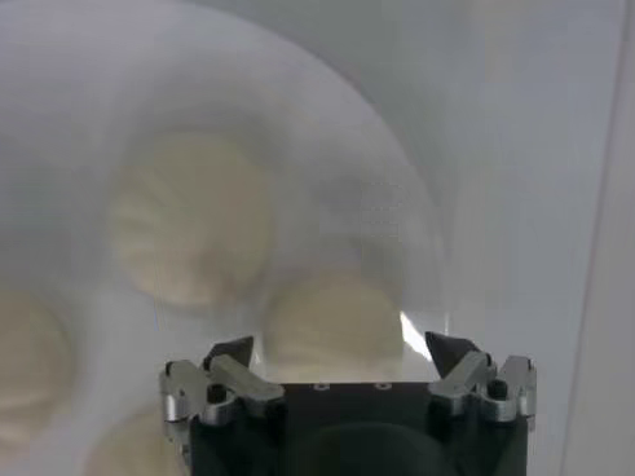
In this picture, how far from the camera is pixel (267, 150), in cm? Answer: roughly 22.6 centimetres
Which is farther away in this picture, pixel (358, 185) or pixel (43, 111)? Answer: pixel (358, 185)
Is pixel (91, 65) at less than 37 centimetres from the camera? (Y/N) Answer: Y
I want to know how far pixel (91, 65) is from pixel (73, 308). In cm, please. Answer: roughly 11.0 centimetres
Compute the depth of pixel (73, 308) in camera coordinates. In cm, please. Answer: roughly 20.0 centimetres
